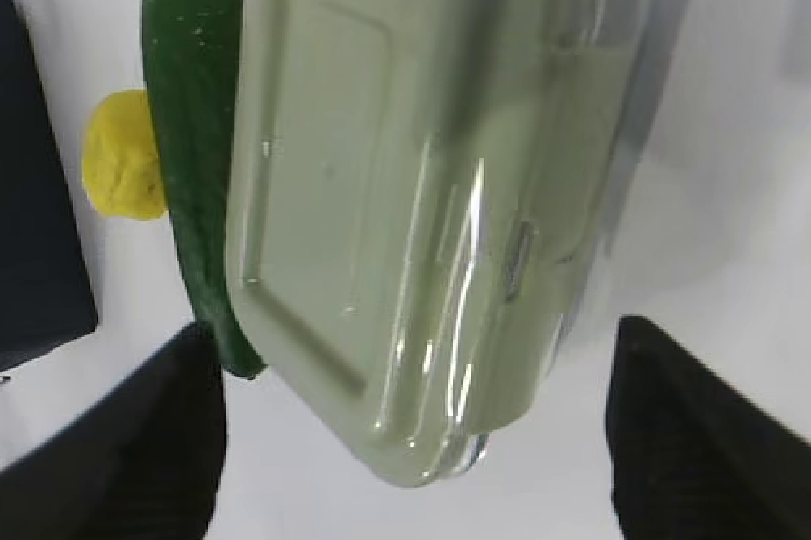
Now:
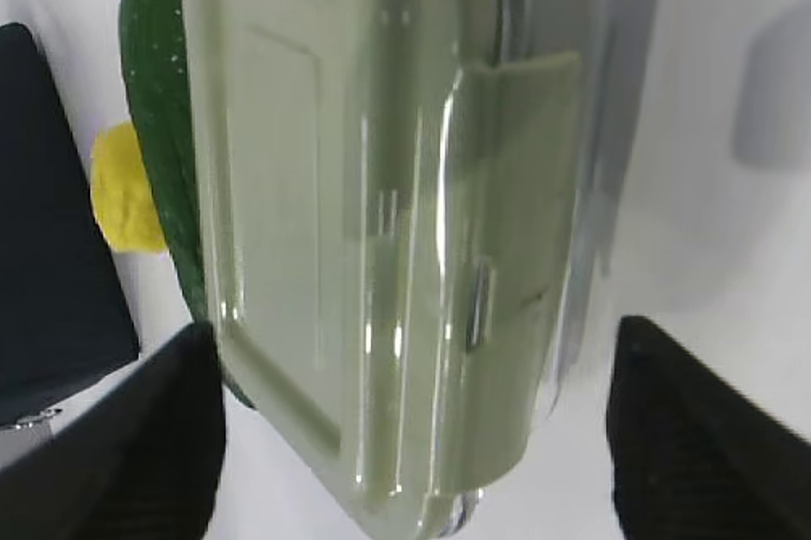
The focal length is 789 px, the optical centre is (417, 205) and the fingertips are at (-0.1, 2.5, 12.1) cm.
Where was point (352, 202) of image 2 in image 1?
[411, 165]
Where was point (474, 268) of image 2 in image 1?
[520, 228]
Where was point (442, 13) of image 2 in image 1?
[529, 1]
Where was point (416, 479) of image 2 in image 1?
[436, 421]
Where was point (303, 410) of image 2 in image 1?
[324, 359]
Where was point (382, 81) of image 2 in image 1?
[463, 57]
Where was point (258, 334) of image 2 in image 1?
[283, 288]
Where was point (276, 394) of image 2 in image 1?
[294, 341]
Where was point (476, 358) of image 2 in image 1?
[510, 308]
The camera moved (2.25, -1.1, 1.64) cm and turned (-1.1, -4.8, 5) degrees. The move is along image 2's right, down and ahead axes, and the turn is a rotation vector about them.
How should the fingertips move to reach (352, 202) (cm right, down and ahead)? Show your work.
In image 1: (411, 165)
Lens distortion: small
Without the rotation = (411, 165) rotated by (1.1, 4.8, -5) degrees = (473, 147)
Parallax in x = 473 − 352 = 121 px
Pixels from centre = 473 − 417 = 56 px
Depth = (focal length × move right − pixels from centre × move ahead) / parallax = (789 × 2.25 − 56 × 1.64) / 121 = (1775.25 − 91.84) / 121 = 1683.41 / 121 = 13.9 cm
Right of the camera = (x − centre x) × depth / focal length = (352 − 417) × 13.9 / 789 = -1.1 cm
Down from the camera = (y − centre y) × depth / focal length = (202 − 205) × 13.9 / 789 = -0.1 cm
Offset = (right, down, depth) − fingertips = (-1.1, -0.1, 13.9) − (-0.1, 2.5, 12.1) = (-1.0, -2.6, 1.8) cm
Between the fingers? no
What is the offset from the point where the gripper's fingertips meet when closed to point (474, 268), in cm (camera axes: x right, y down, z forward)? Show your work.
In image 1: (520, 228)
Lens distortion: small
Without the rotation = (520, 228) rotated by (1.1, 4.8, -5) degrees = (589, 201)
Parallax in x = 589 − 474 = 115 px
Pixels from centre = 589 − 417 = 172 px
Depth = (focal length × move right − pixels from centre × move ahead) / parallax = (789 × 2.25 − 172 × 1.64) / 115 = (1775.25 − 282.08) / 115 = 1493.17 / 115 = 13.0 cm
Right of the camera = (x − centre x) × depth / focal length = (474 − 417) × 13.0 / 789 = 0.9 cm
Down from the camera = (y − centre y) × depth / focal length = (268 − 205) × 13.0 / 789 = 1.0 cm
Offset = (right, down, depth) − fingertips = (0.9, 1.0, 13.0) − (-0.1, 2.5, 12.1) = (1.0, -1.5, 0.9) cm
Between the fingers? maybe
